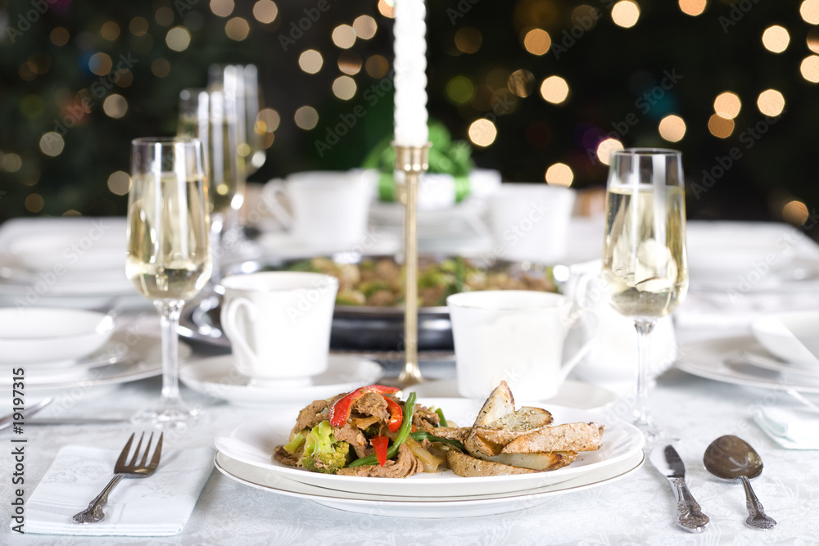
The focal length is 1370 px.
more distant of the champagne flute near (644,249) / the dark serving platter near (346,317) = The dark serving platter
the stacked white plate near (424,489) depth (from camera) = 86 cm
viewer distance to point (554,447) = 88 cm
